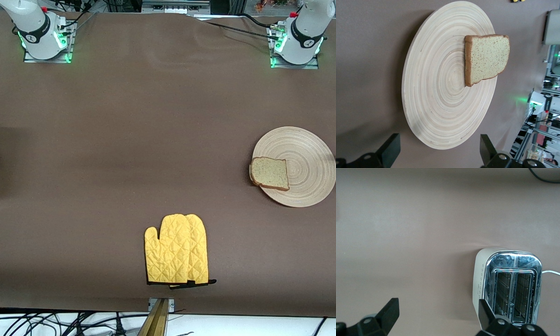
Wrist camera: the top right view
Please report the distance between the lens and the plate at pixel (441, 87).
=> Approximately 0.270 m.
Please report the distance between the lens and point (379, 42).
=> Approximately 0.175 m.
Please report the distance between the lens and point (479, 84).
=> Approximately 0.371 m.
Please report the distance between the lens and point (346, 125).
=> Approximately 0.163 m.
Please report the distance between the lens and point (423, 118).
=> Approximately 0.231 m.
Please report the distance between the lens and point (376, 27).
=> Approximately 0.168 m.
